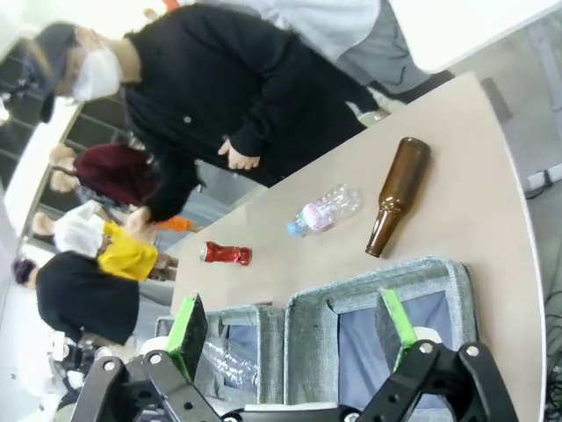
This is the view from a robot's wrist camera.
**Question:** The brown bottle at (399, 207) and point (534, 59): which is further from the camera?
**Answer:** Point (534, 59), I'd say.

**Question:** is the basket at (386, 280) closer than 100 cm to the camera
(yes/no)
**Answer:** Yes.

**Question:** camera to point (444, 328) distance pls
**Answer:** About 37.2 cm.

**Question:** Measure how far point (341, 331) and the basket at (386, 280) are from each other.
**Answer:** The distance is about 15.1 cm.

**Question:** What is the depth value of point (543, 135)?
**Answer:** The depth is 105.6 cm.

**Question:** From this vantage point, how far off is point (220, 311)?
**Answer:** That's 66.5 cm.

